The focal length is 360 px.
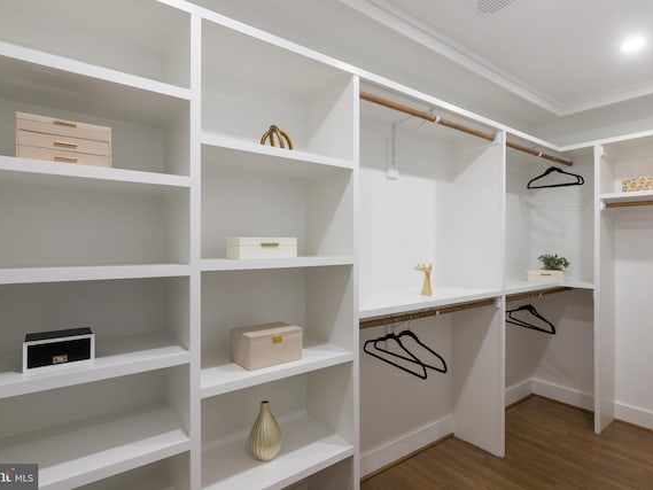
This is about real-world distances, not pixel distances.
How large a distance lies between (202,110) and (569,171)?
3062mm

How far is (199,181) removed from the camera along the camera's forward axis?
1.18 meters

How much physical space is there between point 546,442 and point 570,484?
0.47 metres

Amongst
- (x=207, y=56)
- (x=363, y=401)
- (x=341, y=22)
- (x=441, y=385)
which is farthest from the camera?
(x=441, y=385)

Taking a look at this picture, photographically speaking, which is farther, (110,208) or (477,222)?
(477,222)

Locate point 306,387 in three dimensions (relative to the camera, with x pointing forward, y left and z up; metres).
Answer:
(1.82, 0.10, -0.71)

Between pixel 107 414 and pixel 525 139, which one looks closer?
pixel 107 414

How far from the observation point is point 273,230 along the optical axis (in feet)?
5.74

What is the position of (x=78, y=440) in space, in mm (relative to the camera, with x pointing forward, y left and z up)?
(1153, 785, -618)

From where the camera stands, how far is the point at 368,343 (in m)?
2.17

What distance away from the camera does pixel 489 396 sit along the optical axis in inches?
93.9

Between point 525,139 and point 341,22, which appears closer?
point 341,22

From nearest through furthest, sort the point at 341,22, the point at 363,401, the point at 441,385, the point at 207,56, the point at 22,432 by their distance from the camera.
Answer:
the point at 22,432, the point at 207,56, the point at 341,22, the point at 363,401, the point at 441,385

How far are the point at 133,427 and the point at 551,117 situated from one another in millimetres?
3706

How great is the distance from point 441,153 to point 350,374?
5.62ft

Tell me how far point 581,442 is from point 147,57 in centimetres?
344

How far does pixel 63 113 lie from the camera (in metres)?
1.26

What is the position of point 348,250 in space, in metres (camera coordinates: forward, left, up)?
(1.58, -0.10, -0.02)

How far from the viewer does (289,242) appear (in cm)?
146

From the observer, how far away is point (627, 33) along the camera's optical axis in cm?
200

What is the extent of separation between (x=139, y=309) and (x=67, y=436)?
449mm

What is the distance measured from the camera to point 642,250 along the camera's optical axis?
2.79 metres

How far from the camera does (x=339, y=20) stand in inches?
70.5
